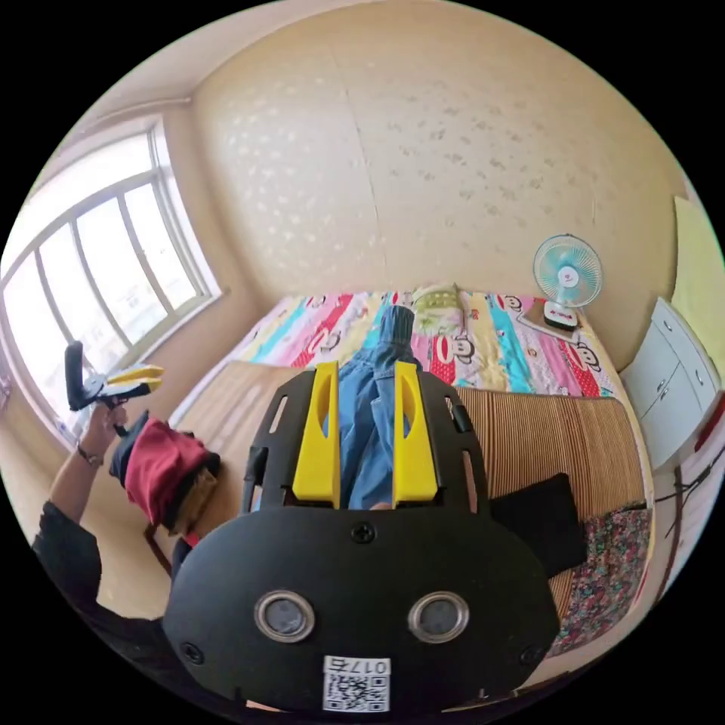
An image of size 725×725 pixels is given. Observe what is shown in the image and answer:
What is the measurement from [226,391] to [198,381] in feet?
2.219

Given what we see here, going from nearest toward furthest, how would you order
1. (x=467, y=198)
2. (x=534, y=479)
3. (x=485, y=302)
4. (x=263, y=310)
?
(x=534, y=479) → (x=467, y=198) → (x=485, y=302) → (x=263, y=310)

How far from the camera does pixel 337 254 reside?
1.274 meters

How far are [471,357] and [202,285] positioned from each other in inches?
78.10

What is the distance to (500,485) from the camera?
1.396ft

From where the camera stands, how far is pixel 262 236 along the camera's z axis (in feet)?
4.323

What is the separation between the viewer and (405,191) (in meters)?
0.877

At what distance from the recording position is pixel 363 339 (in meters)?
1.014

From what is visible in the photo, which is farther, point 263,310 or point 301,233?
point 263,310

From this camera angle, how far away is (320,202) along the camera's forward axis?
105.2 centimetres

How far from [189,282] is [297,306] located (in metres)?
1.012

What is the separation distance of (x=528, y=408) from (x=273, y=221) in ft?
5.892

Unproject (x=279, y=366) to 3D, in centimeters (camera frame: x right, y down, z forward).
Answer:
(-40.8, -1.8, 99.2)

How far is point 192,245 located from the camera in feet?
3.972

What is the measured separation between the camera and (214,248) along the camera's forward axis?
1.312 metres

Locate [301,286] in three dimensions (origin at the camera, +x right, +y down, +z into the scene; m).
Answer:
(-0.476, -0.652, 1.535)

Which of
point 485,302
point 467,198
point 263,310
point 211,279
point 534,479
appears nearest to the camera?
point 534,479

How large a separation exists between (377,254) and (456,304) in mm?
575

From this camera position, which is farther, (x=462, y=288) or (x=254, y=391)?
(x=462, y=288)

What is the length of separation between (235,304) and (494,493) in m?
2.004

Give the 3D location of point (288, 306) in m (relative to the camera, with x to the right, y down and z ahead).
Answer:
(-0.564, -0.482, 1.514)

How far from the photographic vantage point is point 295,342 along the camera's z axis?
1.120 m

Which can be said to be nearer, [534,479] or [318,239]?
[534,479]
